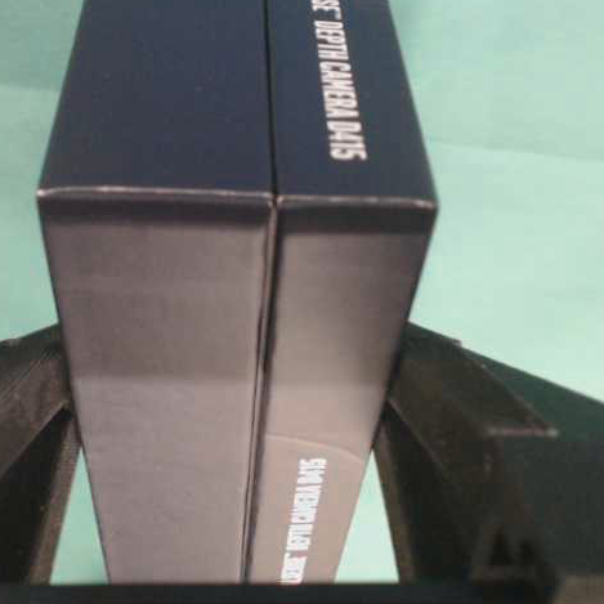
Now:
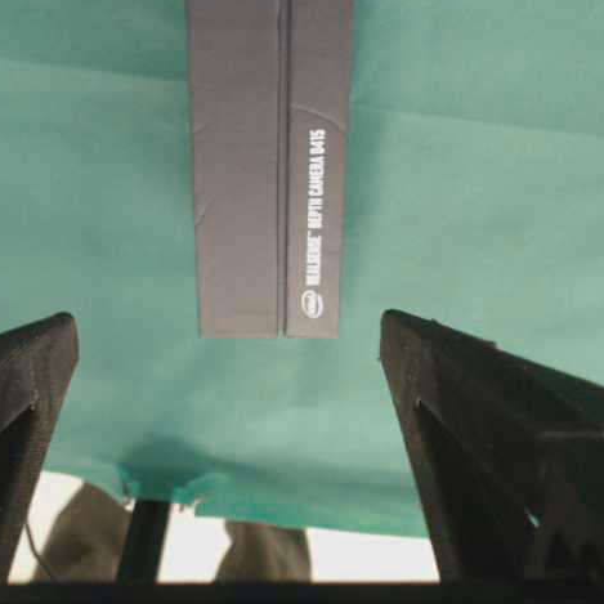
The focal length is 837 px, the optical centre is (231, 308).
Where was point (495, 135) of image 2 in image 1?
[599, 180]
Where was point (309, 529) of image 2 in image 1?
out of view
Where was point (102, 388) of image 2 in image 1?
hidden
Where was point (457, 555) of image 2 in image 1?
on the gripper
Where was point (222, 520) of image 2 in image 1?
out of view
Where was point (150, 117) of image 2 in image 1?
hidden
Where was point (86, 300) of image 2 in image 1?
hidden
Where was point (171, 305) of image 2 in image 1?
hidden
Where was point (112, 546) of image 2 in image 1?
out of view
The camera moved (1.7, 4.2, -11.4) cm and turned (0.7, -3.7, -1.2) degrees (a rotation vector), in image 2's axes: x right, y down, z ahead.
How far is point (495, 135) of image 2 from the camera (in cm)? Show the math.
Same point in image 1: (599, 180)
Lens distortion: small
Corrected for the turn = (599, 180) rotated by (-0.7, 3.7, 1.2) degrees = (667, 195)
Disparity in x = 667 - 495 = 172 px
Pixels from centre = 667 - 231 = 436 px
Depth = (focal length * move right - pixels from centre * move ahead) / disparity = (837 * 1.7 - 436 * (-11.4)) / 172 = (1422.9 - (-4970.4)) / 172 = 6393.3 / 172 = 37.2 cm
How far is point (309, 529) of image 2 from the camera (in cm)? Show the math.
Same point in image 1: out of view, so can't triangulate
Depth ≈ 46.2 cm
